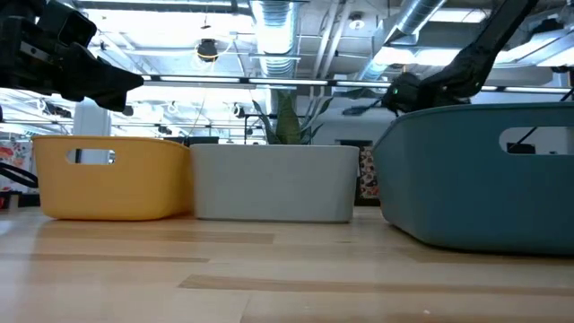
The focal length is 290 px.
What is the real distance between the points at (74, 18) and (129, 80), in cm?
10.6
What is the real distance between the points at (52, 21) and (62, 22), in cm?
1.2
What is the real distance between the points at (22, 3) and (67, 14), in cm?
7.7
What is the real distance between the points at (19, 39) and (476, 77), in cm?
59.9
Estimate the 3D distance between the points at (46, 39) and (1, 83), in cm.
8.6
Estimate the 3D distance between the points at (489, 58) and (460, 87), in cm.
5.6
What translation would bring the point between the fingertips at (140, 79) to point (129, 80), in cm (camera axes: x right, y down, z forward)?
-1.0, 0.3, -0.7
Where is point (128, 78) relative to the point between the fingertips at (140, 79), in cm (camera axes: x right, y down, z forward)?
-1.1, 0.1, -0.7
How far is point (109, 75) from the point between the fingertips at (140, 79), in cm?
3.4
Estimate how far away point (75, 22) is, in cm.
37.7
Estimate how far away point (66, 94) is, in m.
0.380
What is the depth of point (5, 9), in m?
0.364
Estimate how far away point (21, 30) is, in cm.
28.9
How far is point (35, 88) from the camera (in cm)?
36.9
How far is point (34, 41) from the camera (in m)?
0.322
